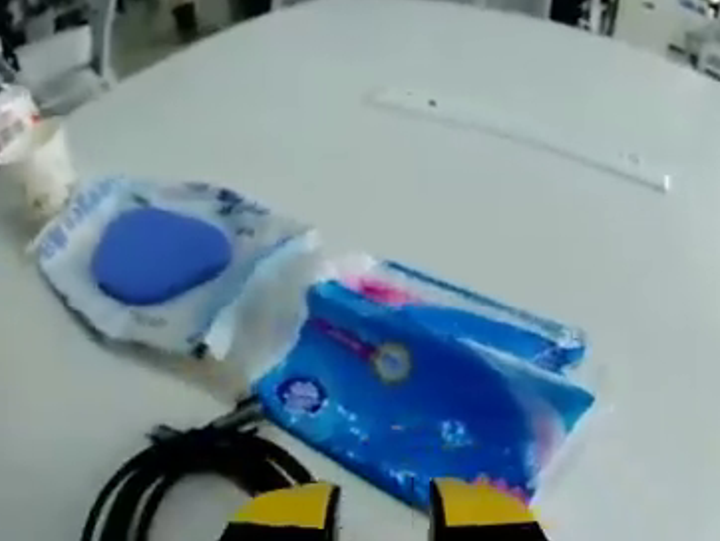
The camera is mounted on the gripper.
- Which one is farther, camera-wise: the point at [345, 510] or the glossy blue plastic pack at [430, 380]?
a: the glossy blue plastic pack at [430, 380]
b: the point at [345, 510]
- a
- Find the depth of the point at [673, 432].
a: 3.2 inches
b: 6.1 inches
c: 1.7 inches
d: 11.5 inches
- b
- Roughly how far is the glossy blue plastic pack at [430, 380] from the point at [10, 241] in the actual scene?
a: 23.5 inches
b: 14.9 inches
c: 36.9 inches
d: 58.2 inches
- b
